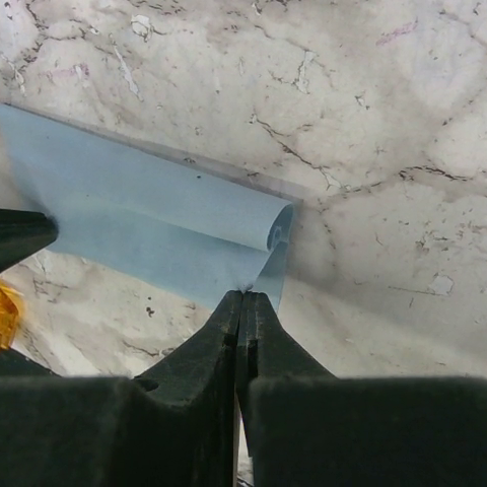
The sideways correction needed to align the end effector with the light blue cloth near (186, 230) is 2.4cm to the left.
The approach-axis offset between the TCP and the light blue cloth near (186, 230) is 3.3cm.
